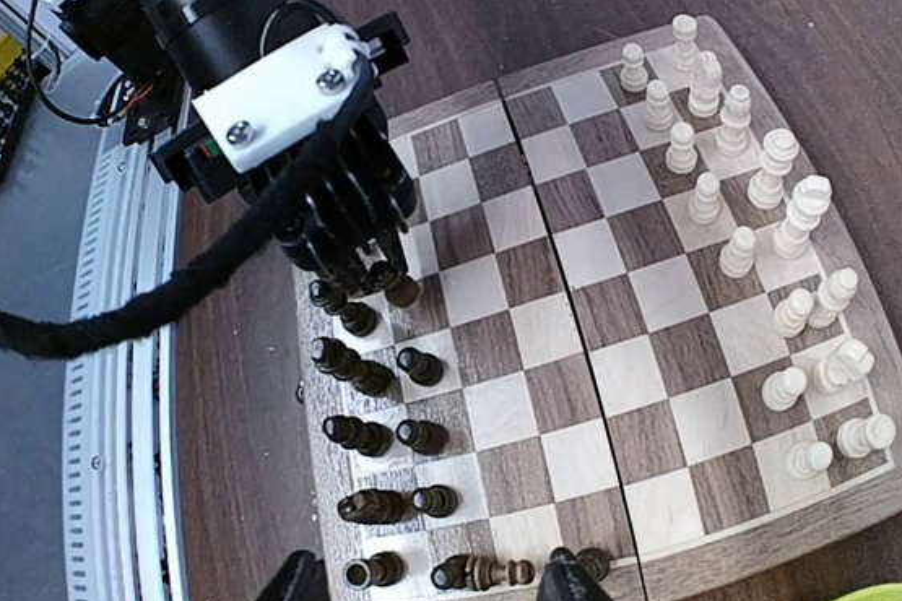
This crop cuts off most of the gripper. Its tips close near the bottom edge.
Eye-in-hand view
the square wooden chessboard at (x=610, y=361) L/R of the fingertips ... right
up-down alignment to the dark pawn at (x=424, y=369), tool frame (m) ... 0.047 down
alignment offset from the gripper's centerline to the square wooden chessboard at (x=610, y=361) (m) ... 0.081 to the right; 0.038 down
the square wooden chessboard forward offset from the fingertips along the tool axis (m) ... 0.135
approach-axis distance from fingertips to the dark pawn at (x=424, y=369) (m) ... 0.144
